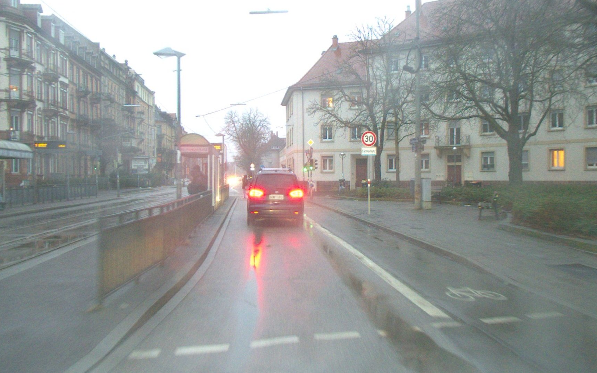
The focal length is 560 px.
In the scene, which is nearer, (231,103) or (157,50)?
(157,50)

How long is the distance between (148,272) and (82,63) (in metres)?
70.9

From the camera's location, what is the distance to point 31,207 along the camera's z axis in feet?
82.0

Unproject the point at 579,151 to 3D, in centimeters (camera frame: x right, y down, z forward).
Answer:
(2175, -258, 4301)

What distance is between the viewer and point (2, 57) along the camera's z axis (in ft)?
170

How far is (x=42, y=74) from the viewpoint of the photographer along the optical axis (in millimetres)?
59083

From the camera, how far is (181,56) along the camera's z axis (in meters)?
12.2

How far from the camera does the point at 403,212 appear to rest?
22343 millimetres

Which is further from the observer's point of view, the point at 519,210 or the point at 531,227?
the point at 519,210

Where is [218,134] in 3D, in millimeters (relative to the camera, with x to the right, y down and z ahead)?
(-5029, -3150, 35411)

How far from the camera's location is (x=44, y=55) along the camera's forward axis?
195ft

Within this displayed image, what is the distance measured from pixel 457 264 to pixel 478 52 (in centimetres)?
1159

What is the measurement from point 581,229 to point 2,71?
53080mm

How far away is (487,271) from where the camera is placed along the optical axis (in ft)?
32.2

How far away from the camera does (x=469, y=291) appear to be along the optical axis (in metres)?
7.95

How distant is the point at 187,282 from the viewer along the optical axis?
26.8ft

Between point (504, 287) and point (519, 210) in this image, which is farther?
point (519, 210)

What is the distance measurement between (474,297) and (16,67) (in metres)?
54.9

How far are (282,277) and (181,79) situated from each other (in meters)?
5.36

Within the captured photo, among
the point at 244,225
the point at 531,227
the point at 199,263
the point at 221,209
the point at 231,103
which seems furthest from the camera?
the point at 231,103

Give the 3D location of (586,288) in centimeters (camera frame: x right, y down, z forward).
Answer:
(412, 140, 797)

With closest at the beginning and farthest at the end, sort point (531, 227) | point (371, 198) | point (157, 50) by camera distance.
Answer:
1. point (157, 50)
2. point (531, 227)
3. point (371, 198)

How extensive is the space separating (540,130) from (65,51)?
52.2m
